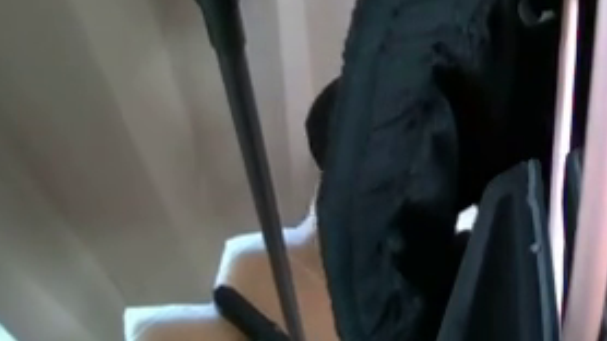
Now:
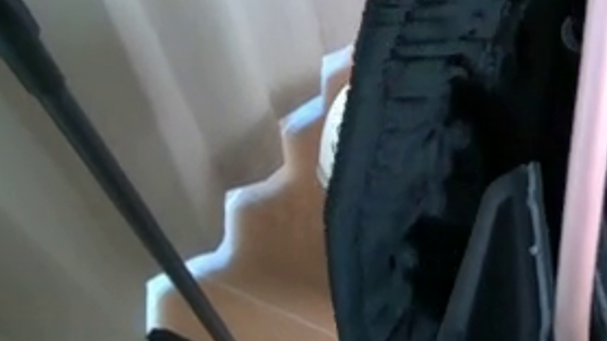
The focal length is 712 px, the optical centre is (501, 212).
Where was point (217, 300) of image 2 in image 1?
[295, 275]
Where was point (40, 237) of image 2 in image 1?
[155, 175]
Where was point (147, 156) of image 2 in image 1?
[265, 123]
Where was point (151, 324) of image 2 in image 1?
[220, 280]
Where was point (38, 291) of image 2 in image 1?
[137, 224]
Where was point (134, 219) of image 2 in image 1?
[256, 182]
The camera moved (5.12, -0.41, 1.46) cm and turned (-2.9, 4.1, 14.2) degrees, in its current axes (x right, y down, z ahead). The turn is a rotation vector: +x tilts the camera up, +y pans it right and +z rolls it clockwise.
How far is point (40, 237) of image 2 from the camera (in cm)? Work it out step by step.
In image 1: (155, 175)
Lens distortion: too large to triangulate
Estimated depth ≈ 85.0 cm
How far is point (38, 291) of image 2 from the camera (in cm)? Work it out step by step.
In image 1: (137, 224)
Lens distortion: too large to triangulate
Estimated depth ≈ 90.7 cm
